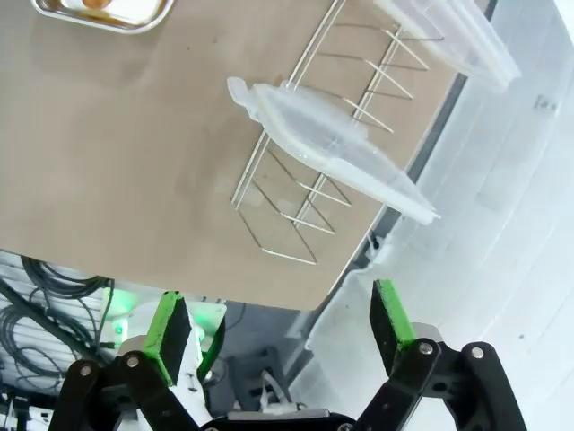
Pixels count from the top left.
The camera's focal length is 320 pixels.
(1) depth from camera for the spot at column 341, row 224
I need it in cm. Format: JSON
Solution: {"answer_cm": 41.1}
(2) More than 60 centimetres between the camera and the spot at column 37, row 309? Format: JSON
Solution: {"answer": false}
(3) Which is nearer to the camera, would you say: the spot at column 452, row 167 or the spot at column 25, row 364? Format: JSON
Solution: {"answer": "spot at column 25, row 364"}
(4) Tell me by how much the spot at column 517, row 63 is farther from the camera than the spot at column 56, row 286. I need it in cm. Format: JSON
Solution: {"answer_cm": 79.7}
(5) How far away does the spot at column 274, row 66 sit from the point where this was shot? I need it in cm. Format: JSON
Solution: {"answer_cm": 30.2}
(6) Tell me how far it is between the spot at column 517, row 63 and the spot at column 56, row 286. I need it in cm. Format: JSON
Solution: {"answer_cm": 174.7}
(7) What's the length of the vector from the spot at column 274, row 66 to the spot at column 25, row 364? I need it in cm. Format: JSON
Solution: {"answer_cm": 64.7}
